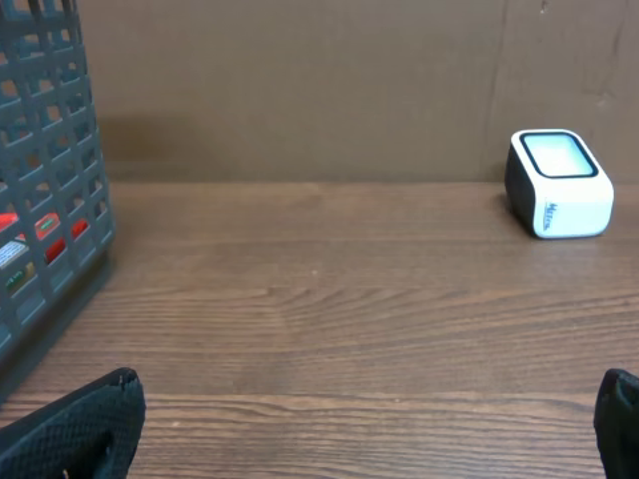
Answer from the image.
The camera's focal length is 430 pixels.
Question: what depth is the small white scanner @ (x=561, y=192) at
Answer: 0.458 meters

Question: Check the distance from my fingertips to the basket @ (x=24, y=225).
Answer: 0.311 meters

Question: left or right of the jaws: the small white scanner @ (x=561, y=192)
Answer: Right

